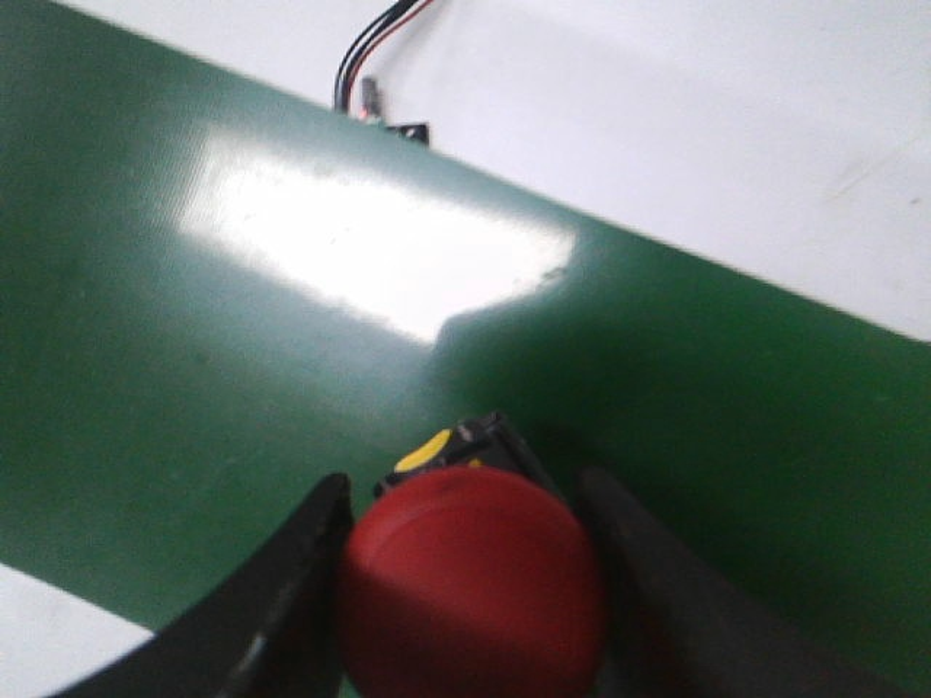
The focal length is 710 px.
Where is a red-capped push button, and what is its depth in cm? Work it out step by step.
Pixel: (473, 594)
Endpoints: (342, 555), (597, 555)
Apparent size = 597 - 342 = 255 px
Real size ≈ 3.3 cm
Depth = focal length * real size / apparent size = 710 * 3.3 / 255 = 9.2 cm
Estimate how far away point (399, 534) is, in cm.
8.9
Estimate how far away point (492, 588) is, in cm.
8.7
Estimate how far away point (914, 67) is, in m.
0.261
